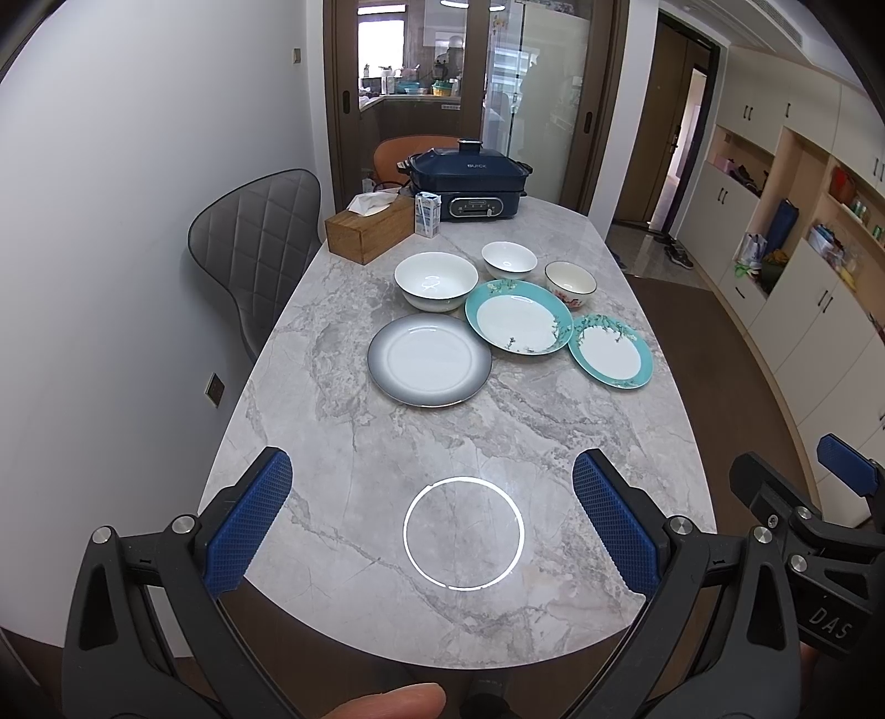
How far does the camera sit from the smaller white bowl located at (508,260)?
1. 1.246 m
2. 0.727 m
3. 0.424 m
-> 2
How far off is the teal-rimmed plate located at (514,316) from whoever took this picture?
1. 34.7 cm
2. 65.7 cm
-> 2
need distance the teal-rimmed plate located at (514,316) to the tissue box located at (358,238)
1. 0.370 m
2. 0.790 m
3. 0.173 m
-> 1
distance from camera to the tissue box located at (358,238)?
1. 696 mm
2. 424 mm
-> 1
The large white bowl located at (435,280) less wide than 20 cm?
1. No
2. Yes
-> 2
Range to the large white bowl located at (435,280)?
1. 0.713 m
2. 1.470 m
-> 1
